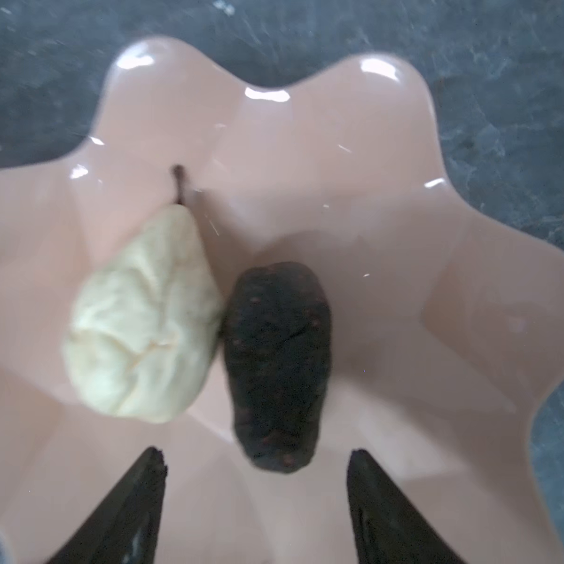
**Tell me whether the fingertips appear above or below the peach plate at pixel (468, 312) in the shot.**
Below.

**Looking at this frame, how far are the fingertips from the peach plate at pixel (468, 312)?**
About 4 inches.

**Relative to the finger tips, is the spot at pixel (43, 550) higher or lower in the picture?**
Lower.

